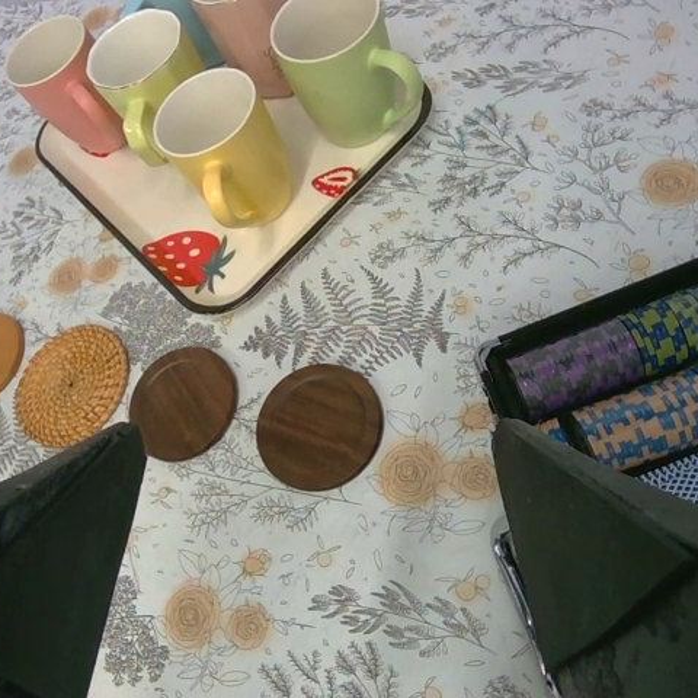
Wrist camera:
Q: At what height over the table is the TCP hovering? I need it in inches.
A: 10.3 inches.
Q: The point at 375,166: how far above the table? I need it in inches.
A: 0.7 inches.
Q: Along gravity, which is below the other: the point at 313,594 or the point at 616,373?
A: The point at 313,594.
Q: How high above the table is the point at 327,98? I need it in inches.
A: 2.8 inches.
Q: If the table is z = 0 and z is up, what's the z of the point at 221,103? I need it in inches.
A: 3.5 inches.
